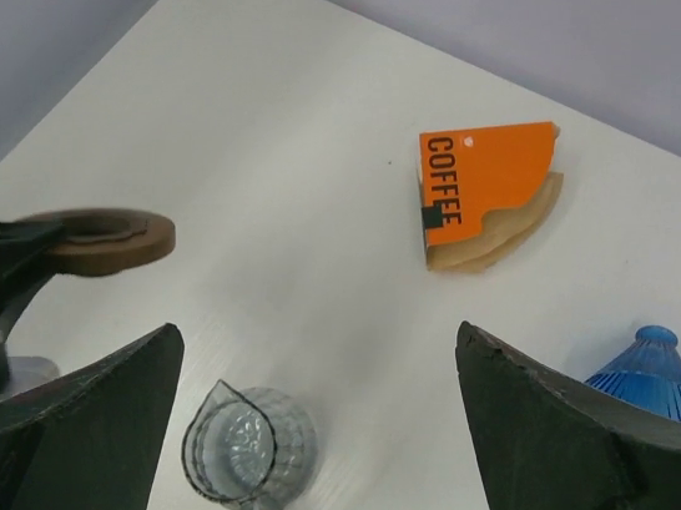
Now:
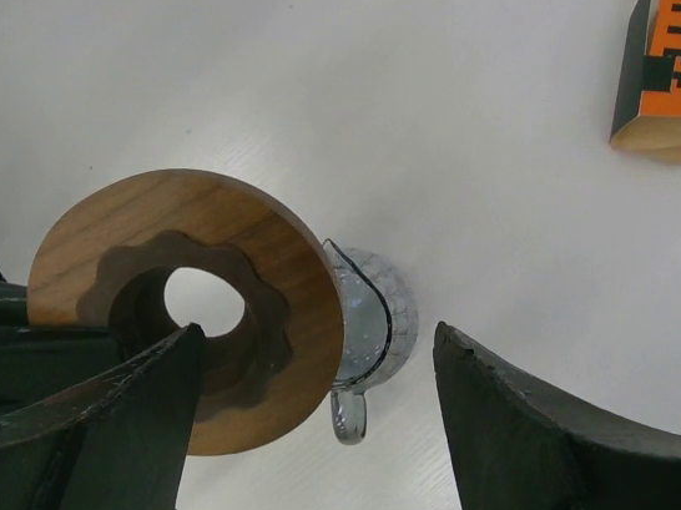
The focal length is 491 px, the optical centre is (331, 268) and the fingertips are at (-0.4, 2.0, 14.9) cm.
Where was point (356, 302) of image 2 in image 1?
[243, 424]
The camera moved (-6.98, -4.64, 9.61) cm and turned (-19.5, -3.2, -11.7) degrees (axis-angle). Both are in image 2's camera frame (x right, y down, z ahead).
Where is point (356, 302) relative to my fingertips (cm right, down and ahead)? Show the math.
In image 1: (243, 424)
Lens distortion: small
With the camera's turn undone = (243, 424) rotated by (19.5, 3.2, 11.7) degrees = (262, 235)
Disparity in x = 262 - 356 = -94 px
Pixels from centre = 262 - 331 = -69 px
Depth = (focal length * move right - pixels from centre * move ahead) / disparity = (491 * (-6.98) - (-69) * 9.61) / (-94) = (-3427.18 - (-663.09)) / (-94) = -2764.09 / (-94) = 29.4 cm
Right of the camera = (x - centre x) * depth / focal length = (356 - 331) * 29.4 / 491 = 1.5 cm
Down from the camera = (y - centre y) * depth / focal length = (302 - 268) * 29.4 / 491 = 2.0 cm
From the fingertips = (right, down, depth) - fingertips = (1.5, 2.0, 29.4) - (-0.4, 2.0, 14.9) = (1.9, 0.0, 14.5) cm
Between the fingers? no
